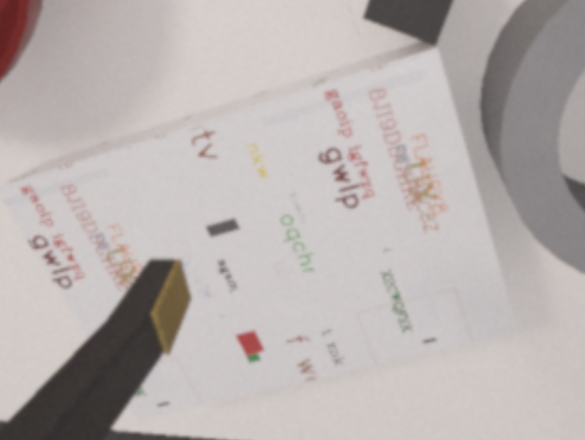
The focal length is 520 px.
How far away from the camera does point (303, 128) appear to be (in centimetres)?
18.2

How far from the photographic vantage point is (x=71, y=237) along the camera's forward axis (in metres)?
0.22

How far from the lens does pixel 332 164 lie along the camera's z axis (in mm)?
186

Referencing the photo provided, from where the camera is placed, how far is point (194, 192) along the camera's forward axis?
202 mm

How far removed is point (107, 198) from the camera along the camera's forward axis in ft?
0.69

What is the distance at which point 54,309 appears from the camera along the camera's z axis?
28.0 centimetres

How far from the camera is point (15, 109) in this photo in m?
0.23

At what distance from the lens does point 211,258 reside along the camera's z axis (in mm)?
214

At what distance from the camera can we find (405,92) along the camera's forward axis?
169mm
